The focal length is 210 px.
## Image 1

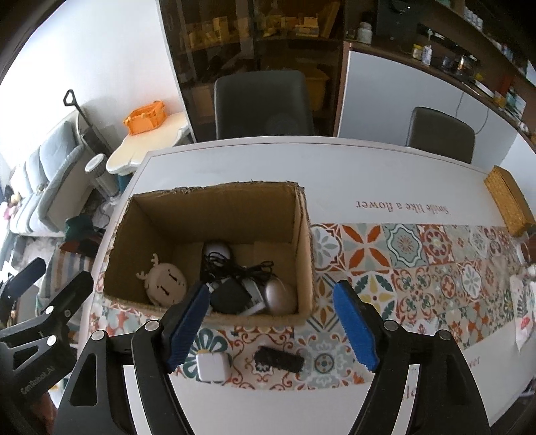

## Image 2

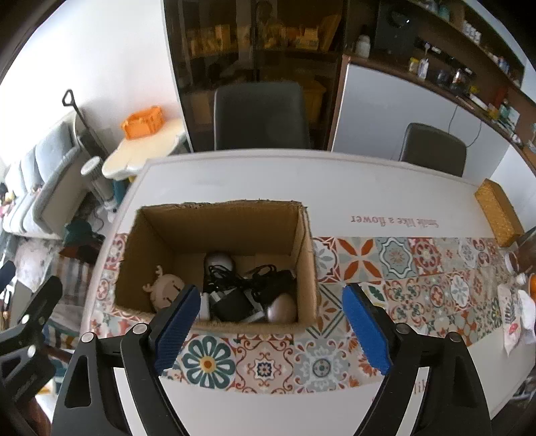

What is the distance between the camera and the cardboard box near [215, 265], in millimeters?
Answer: roughly 333 mm
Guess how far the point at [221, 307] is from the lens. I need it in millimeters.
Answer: roughly 284 mm
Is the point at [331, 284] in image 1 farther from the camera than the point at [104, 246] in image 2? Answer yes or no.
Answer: no
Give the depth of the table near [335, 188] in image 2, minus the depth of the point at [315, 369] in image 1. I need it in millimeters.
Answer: 239 mm
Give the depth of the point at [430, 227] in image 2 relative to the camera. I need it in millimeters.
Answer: roughly 423 mm
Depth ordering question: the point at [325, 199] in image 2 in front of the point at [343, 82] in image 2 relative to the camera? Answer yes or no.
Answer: yes
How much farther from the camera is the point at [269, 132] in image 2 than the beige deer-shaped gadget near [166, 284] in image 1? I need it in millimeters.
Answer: 526 mm
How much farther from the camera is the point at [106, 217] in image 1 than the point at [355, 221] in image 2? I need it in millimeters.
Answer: 954 mm
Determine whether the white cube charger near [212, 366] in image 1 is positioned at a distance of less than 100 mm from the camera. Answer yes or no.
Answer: no
